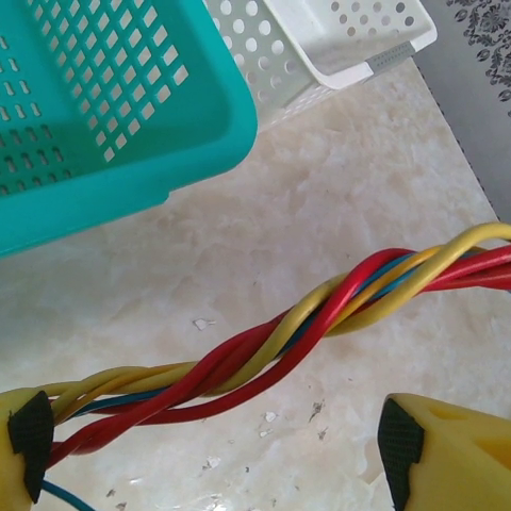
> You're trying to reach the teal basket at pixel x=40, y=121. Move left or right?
Confirmed: left.
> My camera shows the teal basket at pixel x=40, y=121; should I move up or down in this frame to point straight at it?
Up in the wrist-cam view.
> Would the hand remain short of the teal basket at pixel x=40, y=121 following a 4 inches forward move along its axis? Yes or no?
Yes.
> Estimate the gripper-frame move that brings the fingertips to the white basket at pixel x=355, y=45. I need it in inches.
5.5 inches to the right, 3.2 inches up and 15.7 inches forward to get there.
